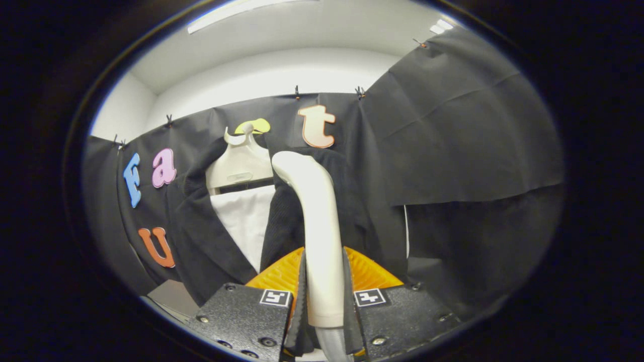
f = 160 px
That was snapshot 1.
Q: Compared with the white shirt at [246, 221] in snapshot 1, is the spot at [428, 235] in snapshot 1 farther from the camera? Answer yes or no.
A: yes
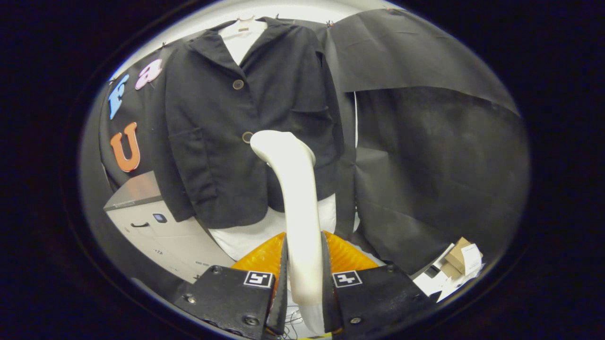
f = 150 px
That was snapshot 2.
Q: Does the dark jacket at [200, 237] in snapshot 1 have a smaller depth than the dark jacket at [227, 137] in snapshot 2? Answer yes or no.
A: yes
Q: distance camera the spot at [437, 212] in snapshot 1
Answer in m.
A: roughly 0.596m
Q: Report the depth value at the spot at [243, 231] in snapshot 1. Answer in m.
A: roughly 0.223m
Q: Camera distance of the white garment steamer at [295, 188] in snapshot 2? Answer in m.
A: roughly 0.134m
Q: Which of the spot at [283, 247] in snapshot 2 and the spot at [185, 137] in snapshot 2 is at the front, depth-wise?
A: the spot at [283, 247] in snapshot 2
